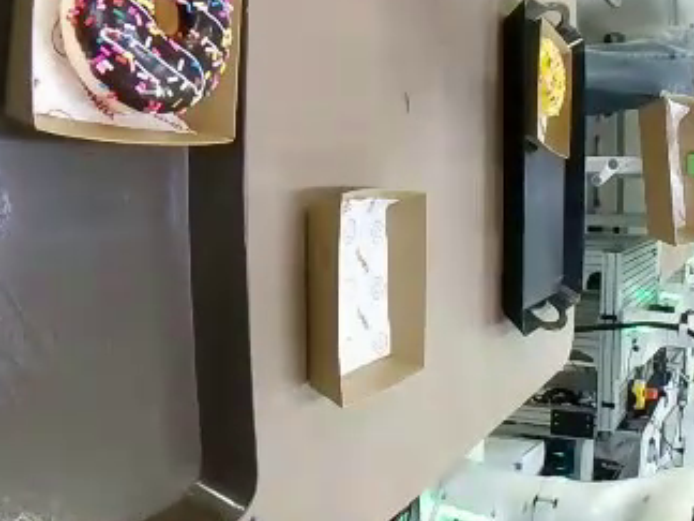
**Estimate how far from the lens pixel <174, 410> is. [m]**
0.409 m

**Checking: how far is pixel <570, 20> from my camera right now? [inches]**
40.7 in

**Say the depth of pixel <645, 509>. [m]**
0.968 m

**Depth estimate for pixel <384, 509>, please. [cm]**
62.2 cm

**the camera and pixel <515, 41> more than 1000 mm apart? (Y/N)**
N

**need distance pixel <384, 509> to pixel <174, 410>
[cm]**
27.6 cm

